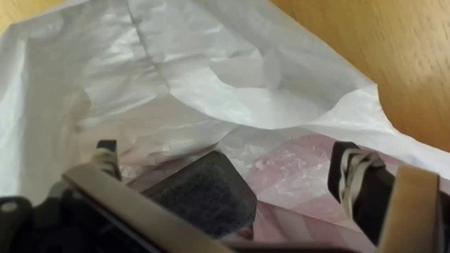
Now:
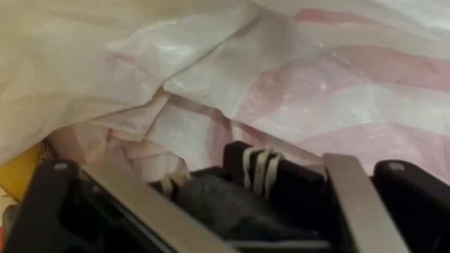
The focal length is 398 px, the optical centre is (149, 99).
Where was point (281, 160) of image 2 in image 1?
on the gripper
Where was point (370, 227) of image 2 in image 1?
on the gripper
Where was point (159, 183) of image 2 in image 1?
on the gripper
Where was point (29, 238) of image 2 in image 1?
on the gripper
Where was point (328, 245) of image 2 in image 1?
on the gripper
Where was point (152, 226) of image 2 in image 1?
on the gripper
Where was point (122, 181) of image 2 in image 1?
on the gripper
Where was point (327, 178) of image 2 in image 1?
on the gripper
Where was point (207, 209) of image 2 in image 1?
on the gripper
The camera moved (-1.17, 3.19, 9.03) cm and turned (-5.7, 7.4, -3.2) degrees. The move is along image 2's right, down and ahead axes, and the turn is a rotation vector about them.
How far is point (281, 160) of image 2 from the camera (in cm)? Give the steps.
Same point in image 1: it moves with the camera, so can't triangulate
Depth ≈ 14.4 cm
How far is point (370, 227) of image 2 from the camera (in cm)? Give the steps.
Same point in image 1: it moves with the camera, so can't triangulate
Depth ≈ 9.2 cm
